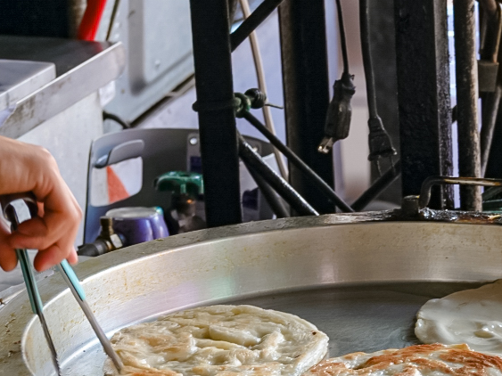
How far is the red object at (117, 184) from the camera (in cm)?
397.7
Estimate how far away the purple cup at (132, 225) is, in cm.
273.6
